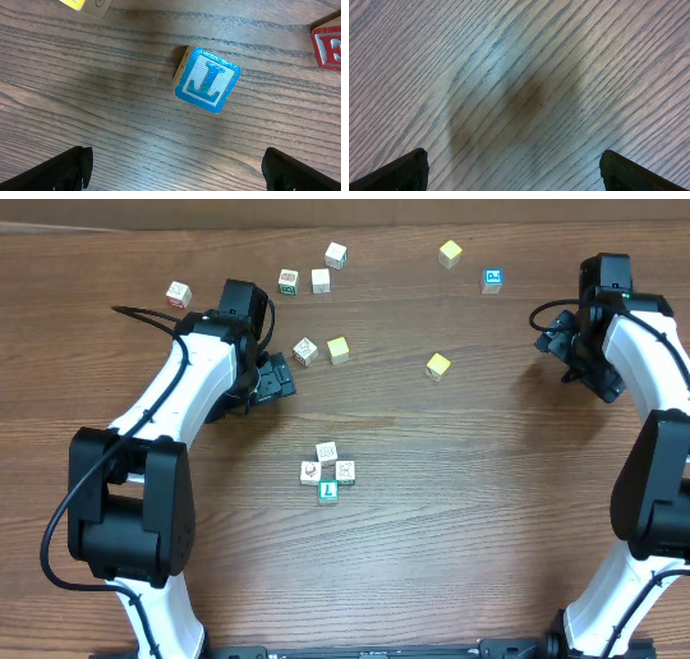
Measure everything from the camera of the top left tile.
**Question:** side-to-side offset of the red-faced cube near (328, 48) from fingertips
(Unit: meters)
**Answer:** It's 0.101m to the right.

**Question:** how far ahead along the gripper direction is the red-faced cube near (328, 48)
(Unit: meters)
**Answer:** Roughly 0.042m.

